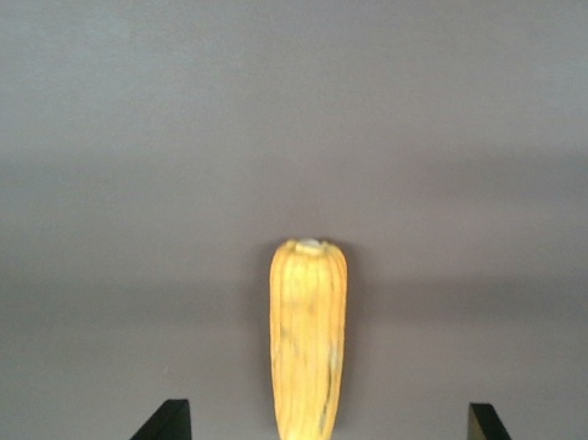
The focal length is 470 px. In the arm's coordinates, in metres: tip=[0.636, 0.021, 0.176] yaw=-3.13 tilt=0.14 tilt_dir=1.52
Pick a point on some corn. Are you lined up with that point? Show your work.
Corn: at (308, 274)
Going straight down, the gripper lands at: (347, 279)
Error right in the picture ≈ -0.023 m
Error up in the picture ≈ 0.008 m
Picture right, in the arm's axes = (cos(yaw), sin(yaw)) = (cos(-3.13), sin(-3.13)) = (-1.000, -0.012)
Picture up, in the arm's axes = (-sin(yaw), cos(yaw)) = (0.012, -1.000)
Move = error right · picture right + error up · picture up = -0.023 · (-1.000, -0.012) + 0.008 · (0.012, -1.000) = (0.023, -0.008) m
Target = tip + move = (0.636, 0.021) + (0.023, -0.008) = (0.659, 0.013) m
Length of the move = √(0.023² + (-0.008)²) = 0.024 m
Lined up (within 0.02 m)? 0.024 ≥ 0.02, so no
